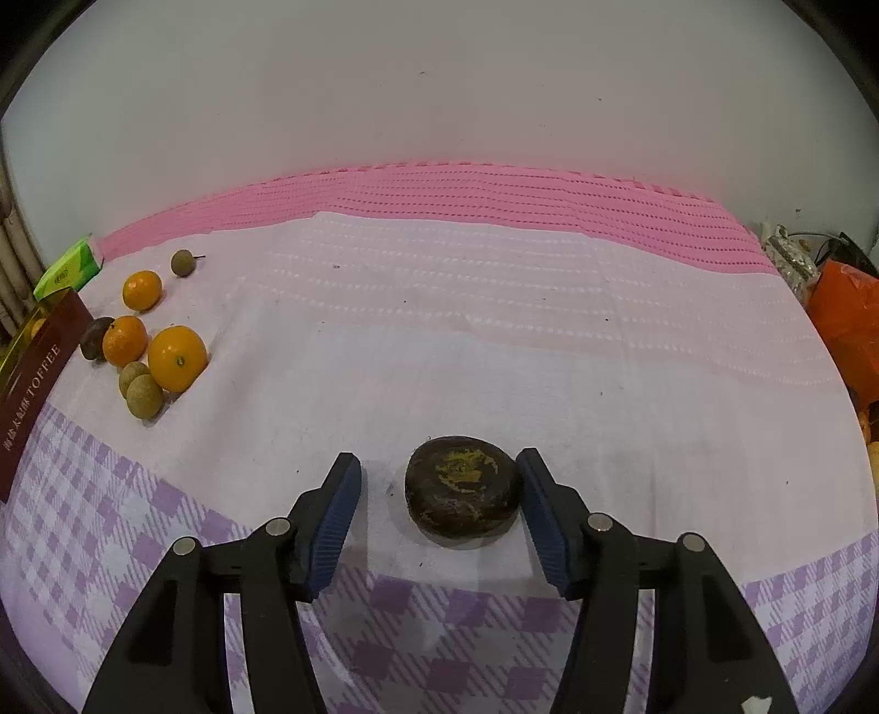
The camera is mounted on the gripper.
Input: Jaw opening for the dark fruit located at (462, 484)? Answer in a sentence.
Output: Measured across, the dark fruit located at (462, 484) comes to 37mm.
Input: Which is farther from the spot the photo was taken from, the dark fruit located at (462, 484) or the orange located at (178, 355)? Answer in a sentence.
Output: Between the dark fruit located at (462, 484) and the orange located at (178, 355), the more distant from the lens is the orange.
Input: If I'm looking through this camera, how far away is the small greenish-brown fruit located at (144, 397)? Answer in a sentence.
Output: The distance between the camera and the small greenish-brown fruit located at (144, 397) comes out to 130mm.
